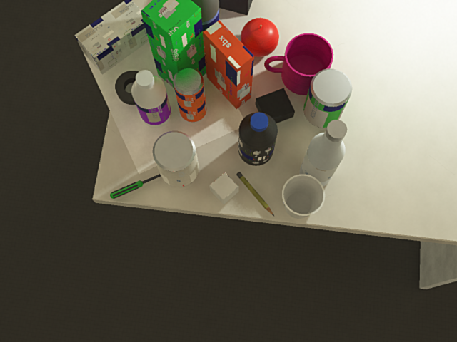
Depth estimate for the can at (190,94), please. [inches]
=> ~38.2 inches
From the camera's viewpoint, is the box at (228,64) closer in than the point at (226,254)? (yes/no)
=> yes
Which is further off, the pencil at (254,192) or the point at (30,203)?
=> the point at (30,203)
